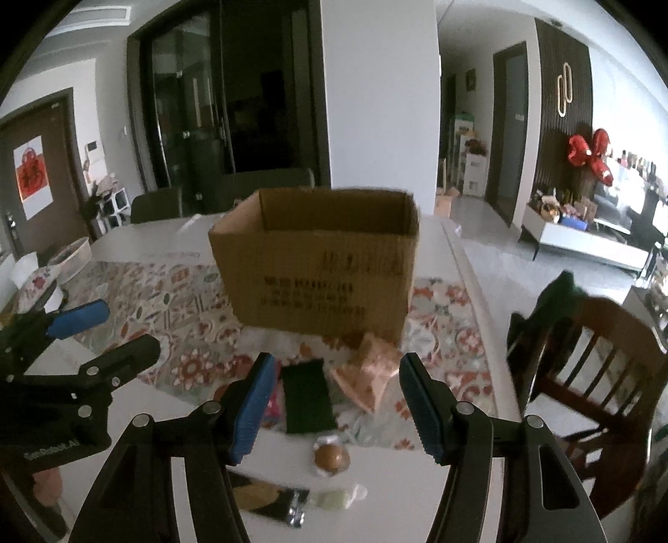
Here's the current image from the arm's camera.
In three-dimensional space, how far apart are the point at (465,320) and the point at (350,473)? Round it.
around 26cm
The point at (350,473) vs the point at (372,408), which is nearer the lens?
the point at (350,473)
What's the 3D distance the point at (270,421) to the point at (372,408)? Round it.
around 11cm
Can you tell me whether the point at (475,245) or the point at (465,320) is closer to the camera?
the point at (465,320)
